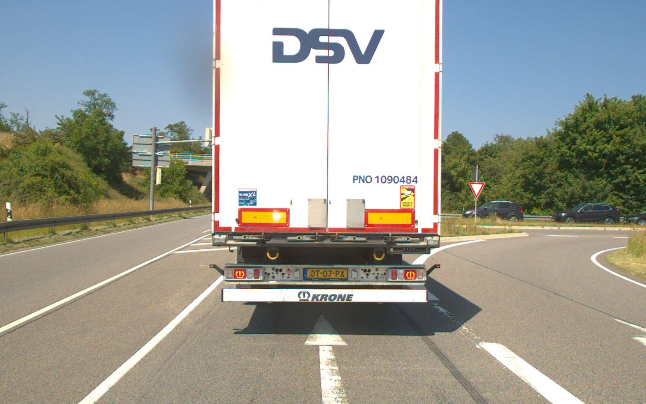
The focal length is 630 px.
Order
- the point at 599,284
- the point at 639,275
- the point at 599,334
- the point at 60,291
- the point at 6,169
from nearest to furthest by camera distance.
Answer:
the point at 599,334
the point at 60,291
the point at 599,284
the point at 639,275
the point at 6,169

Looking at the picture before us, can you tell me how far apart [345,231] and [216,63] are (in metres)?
2.25

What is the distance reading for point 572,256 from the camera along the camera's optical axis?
20.0m

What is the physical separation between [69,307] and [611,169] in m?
50.5

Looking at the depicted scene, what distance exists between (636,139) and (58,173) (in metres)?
42.8

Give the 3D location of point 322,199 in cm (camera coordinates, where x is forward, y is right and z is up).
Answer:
(723, -1, 2)

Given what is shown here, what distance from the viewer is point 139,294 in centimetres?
1017

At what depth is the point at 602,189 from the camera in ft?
167

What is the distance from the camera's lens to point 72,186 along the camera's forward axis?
35293 millimetres

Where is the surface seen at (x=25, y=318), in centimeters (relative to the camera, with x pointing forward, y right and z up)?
(805, -381, -142)

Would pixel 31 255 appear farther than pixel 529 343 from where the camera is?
Yes

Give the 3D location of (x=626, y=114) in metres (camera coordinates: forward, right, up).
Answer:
(51.18, 24.77, 6.79)

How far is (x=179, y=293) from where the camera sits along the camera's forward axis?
10344 millimetres

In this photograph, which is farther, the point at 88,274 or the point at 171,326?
the point at 88,274

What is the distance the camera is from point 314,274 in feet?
23.8

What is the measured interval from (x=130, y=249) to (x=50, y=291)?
8623 millimetres

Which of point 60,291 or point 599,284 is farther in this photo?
point 599,284

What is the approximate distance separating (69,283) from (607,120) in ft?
163

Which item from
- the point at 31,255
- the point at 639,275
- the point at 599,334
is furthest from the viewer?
the point at 31,255

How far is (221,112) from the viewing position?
6951mm

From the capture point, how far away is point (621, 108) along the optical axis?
50986 millimetres

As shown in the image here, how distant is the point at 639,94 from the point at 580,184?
1090 centimetres

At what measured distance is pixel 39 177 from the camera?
3402cm
